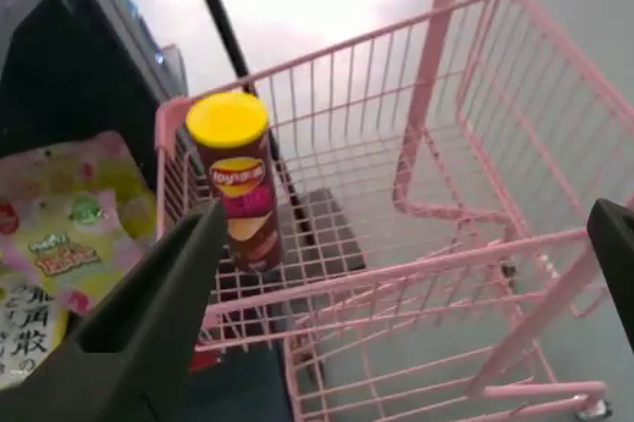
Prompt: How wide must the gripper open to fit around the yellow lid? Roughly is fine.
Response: Around 3 inches

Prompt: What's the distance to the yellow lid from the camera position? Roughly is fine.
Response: Around 16 inches

